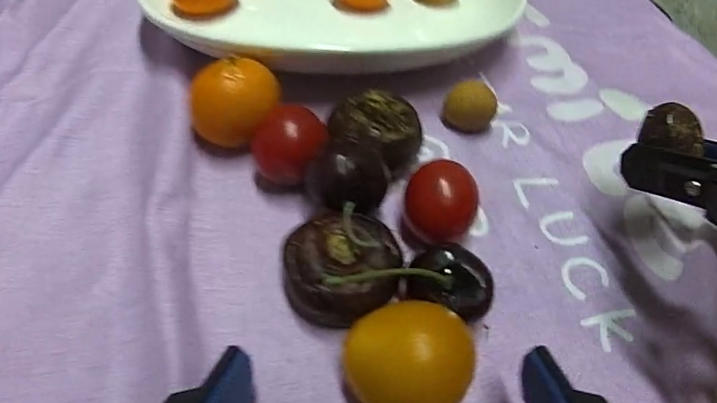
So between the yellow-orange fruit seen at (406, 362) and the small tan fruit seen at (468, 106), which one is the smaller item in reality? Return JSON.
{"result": "small tan fruit"}

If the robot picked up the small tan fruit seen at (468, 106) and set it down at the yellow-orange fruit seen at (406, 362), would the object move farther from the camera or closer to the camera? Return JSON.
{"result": "closer"}

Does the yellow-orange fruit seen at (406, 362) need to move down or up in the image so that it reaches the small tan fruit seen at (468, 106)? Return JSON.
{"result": "up"}

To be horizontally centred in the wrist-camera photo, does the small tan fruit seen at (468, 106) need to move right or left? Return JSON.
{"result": "left"}

